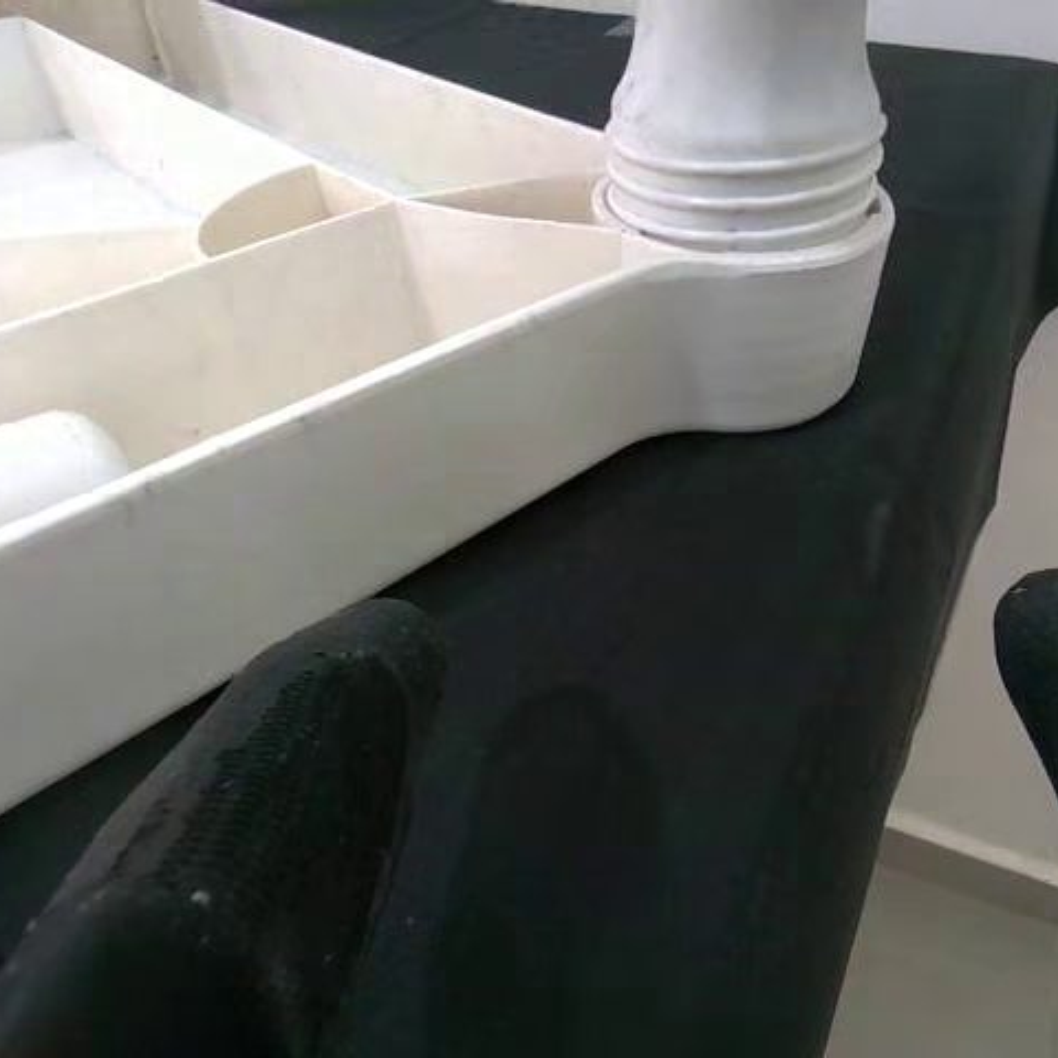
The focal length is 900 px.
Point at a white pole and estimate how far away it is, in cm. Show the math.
Pixel: (748, 126)
Opposite edges: (611, 125), (884, 125)
Span in pixels = 884 − 611 = 273 px
Physical span ≈ 5.0 cm
Distance = focal length × physical span ÷ span in pixels = 900 × 5.0 ÷ 273 = 16.5 cm
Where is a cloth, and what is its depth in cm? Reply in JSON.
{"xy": [697, 638], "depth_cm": 15.0}
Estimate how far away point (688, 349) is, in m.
0.172
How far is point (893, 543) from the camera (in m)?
0.167
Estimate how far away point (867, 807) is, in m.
0.131
